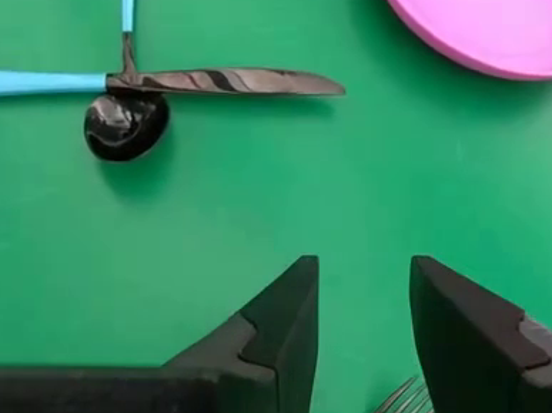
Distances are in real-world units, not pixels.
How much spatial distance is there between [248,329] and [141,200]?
18.4 cm

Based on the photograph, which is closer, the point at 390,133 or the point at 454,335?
the point at 454,335

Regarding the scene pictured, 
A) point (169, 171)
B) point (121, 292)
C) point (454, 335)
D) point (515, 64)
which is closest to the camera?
point (454, 335)

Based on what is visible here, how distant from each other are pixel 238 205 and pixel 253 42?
10.9 cm

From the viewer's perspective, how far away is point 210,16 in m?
0.289

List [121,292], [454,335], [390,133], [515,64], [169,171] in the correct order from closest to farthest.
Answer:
[454,335], [121,292], [169,171], [390,133], [515,64]

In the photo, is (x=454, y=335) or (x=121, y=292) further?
(x=121, y=292)

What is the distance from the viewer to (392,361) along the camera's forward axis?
0.751 feet

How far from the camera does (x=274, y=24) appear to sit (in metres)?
0.293

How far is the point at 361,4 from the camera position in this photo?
31.1cm

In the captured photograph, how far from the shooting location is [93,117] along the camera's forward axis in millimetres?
230

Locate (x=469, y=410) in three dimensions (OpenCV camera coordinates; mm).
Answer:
(31, 33, 72)

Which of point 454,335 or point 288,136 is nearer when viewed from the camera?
point 454,335

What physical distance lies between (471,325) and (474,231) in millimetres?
209

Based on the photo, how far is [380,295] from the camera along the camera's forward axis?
0.240 meters

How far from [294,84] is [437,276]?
195mm

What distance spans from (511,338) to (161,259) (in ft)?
0.622

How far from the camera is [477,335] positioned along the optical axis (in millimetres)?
68

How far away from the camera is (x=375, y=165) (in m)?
0.267

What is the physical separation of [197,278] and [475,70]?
213 millimetres

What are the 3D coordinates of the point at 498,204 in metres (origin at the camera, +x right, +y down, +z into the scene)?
(0.135, -0.001, 0.269)

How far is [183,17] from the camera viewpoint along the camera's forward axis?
0.936 feet

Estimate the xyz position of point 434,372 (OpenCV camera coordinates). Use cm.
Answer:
(3.1, 3.2, 8.7)
